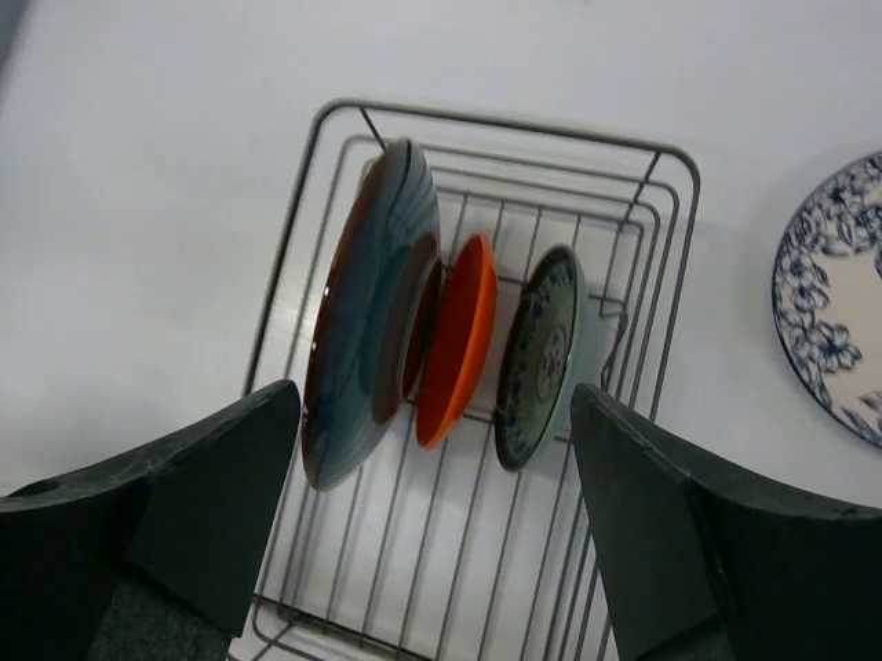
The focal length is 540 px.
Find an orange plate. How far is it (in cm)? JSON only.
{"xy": [463, 329], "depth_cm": 30.9}
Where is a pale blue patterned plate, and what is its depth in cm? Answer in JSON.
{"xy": [372, 327], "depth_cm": 25.6}
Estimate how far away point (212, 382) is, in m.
0.470
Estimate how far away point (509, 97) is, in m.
0.458
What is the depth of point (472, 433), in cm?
42.3
